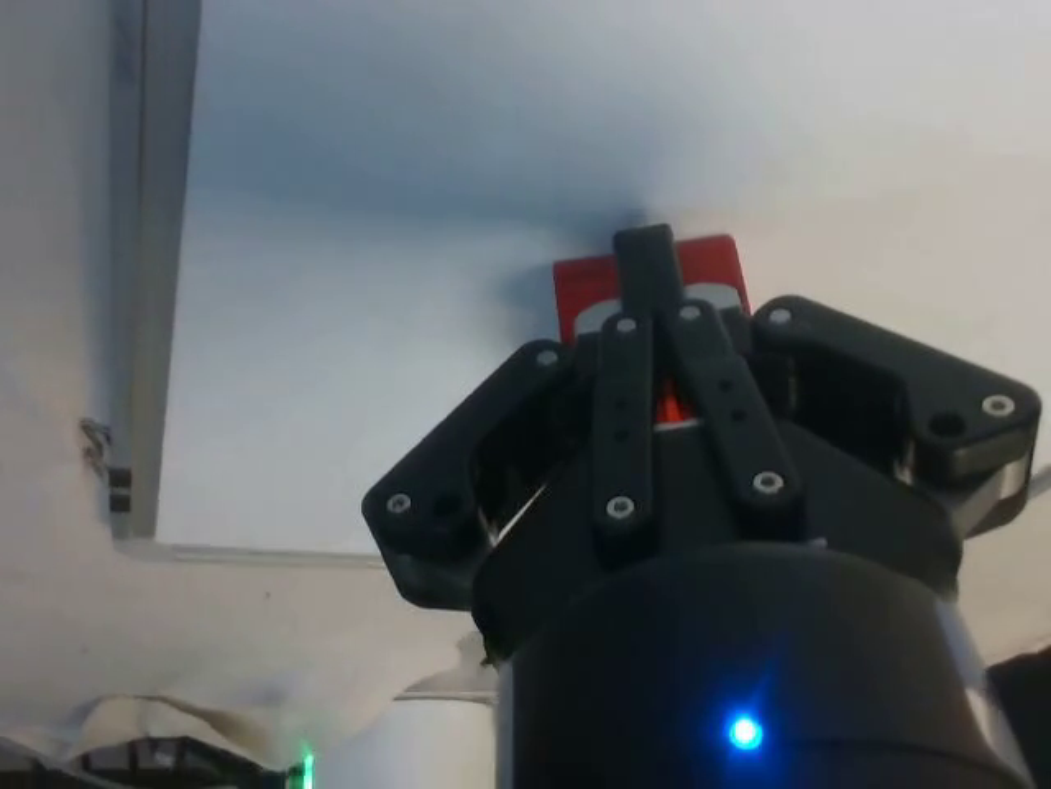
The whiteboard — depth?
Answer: 256 mm
